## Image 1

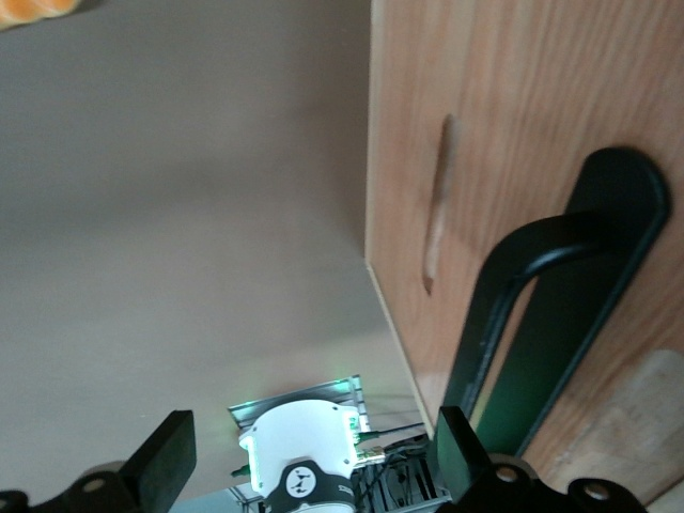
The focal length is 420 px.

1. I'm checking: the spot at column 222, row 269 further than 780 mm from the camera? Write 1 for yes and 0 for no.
0
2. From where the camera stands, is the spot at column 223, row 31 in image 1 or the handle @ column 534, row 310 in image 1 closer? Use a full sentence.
Depth-wise, of the spot at column 223, row 31 in image 1 and the handle @ column 534, row 310 in image 1, the nearer is the handle @ column 534, row 310 in image 1.
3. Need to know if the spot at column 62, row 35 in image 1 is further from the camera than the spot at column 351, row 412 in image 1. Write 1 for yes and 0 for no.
0
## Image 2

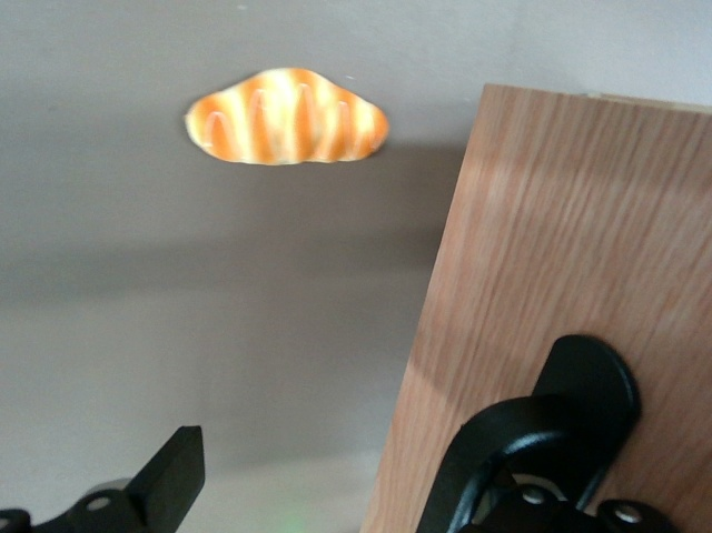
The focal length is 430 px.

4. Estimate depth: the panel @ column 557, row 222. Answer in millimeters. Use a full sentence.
The range from the camera to the panel @ column 557, row 222 is 137 mm.
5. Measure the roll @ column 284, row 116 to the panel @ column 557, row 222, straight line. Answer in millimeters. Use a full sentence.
The distance separating the roll @ column 284, row 116 and the panel @ column 557, row 222 is roughly 195 mm.
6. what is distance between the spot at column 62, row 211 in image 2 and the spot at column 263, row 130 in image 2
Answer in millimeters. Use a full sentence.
The actual distance between the spot at column 62, row 211 in image 2 and the spot at column 263, row 130 in image 2 is close to 154 mm.
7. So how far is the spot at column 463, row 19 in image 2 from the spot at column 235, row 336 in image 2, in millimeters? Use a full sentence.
The distance from the spot at column 463, row 19 in image 2 to the spot at column 235, row 336 in image 2 is 311 mm.
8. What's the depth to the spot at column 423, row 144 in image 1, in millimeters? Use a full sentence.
As far as I can tell, the spot at column 423, row 144 in image 1 is 254 mm from the camera.
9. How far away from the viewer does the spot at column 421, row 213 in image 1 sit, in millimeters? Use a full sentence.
The spot at column 421, row 213 in image 1 is at a depth of 275 mm.
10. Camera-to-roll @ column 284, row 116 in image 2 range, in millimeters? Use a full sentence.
The range from the camera to the roll @ column 284, row 116 in image 2 is 274 mm.
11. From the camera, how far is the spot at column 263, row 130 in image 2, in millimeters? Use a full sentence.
The spot at column 263, row 130 in image 2 sits 275 mm from the camera.
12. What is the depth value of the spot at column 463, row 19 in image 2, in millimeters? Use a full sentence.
The spot at column 463, row 19 in image 2 sits 313 mm from the camera.
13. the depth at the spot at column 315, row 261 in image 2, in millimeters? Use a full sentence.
Relative to the camera, the spot at column 315, row 261 in image 2 sits at a depth of 367 mm.
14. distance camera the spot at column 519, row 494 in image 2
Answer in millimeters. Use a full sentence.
The distance from the camera to the spot at column 519, row 494 in image 2 is 102 mm.
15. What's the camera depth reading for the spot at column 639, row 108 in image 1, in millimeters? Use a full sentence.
Looking through the camera, the spot at column 639, row 108 in image 1 is about 104 mm away.
